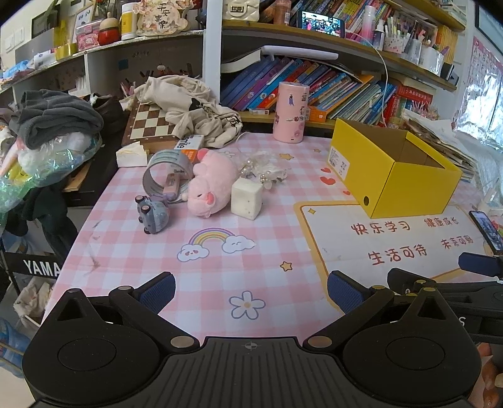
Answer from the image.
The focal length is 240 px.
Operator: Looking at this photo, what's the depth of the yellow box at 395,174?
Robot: Looks like 0.329 meters.
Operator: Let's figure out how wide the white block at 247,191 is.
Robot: 0.048 meters or so.
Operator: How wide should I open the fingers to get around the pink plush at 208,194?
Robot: Probably around 0.060 meters.
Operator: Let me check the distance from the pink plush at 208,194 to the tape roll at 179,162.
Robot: The distance is about 0.075 meters.
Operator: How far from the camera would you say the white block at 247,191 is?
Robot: 0.339 meters.
